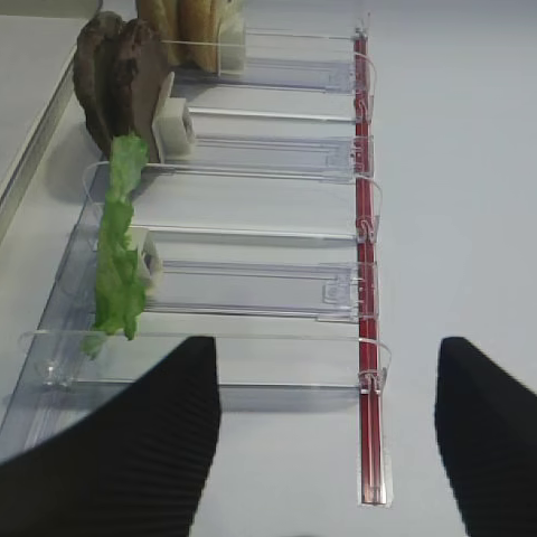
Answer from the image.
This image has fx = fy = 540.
| Euclidean distance to the red strip at <363, 224> from fingertips | 0.249 m. |
